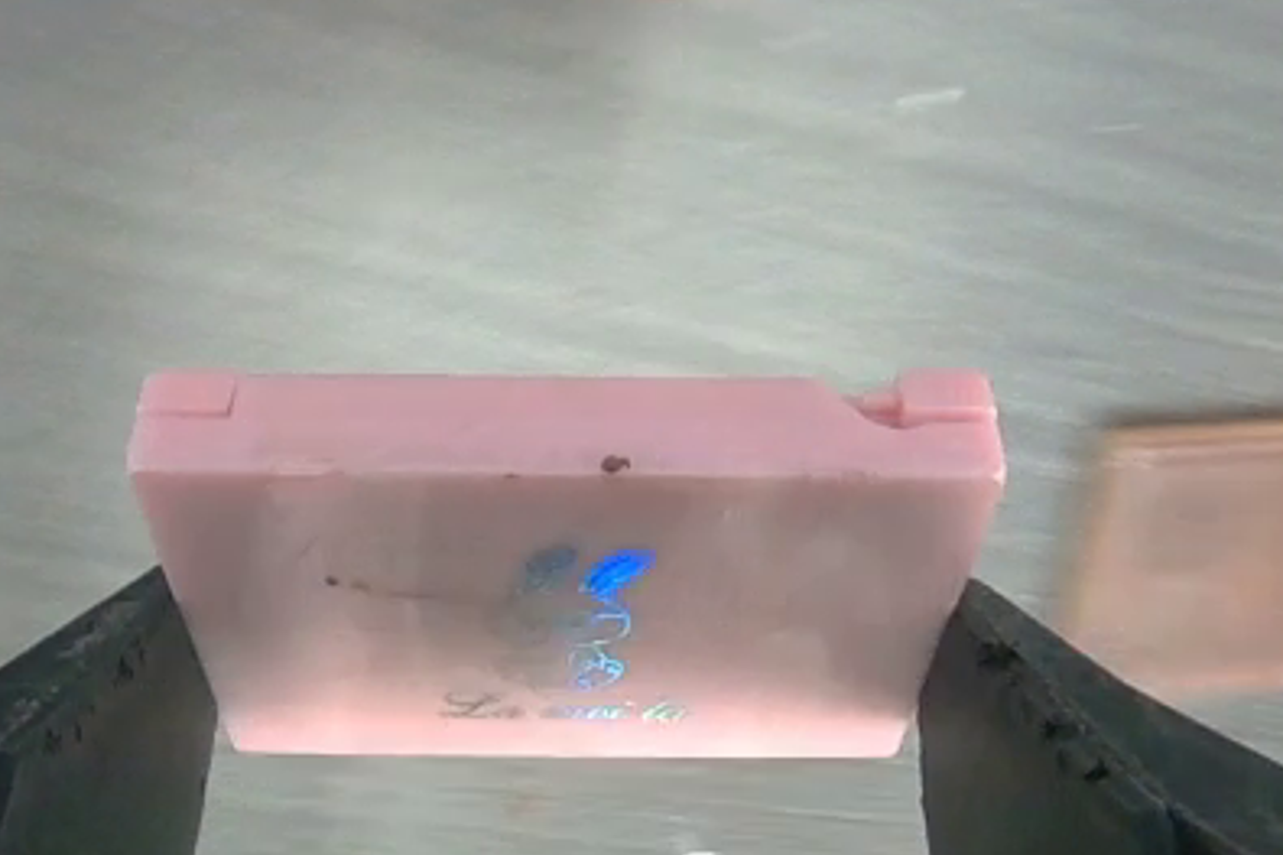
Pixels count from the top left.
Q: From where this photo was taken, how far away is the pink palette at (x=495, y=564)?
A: 0.126m.
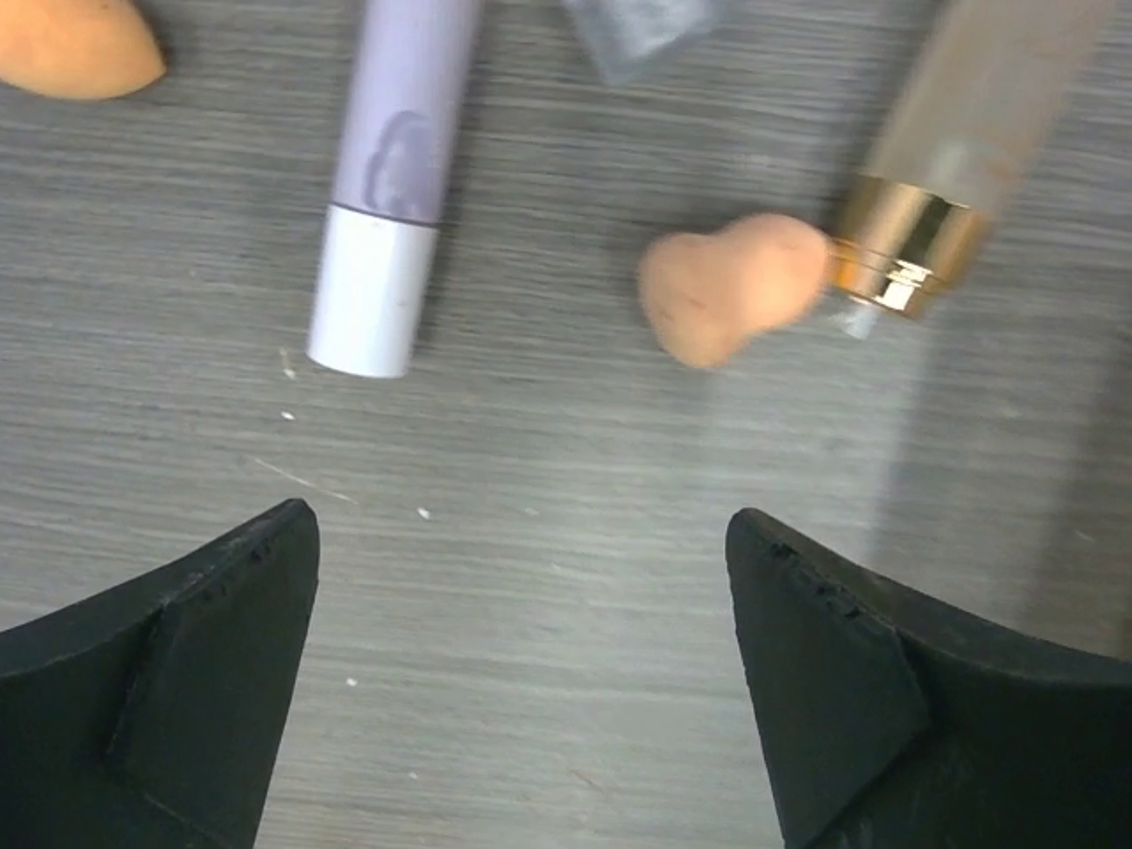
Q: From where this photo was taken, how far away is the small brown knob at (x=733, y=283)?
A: 0.206m.
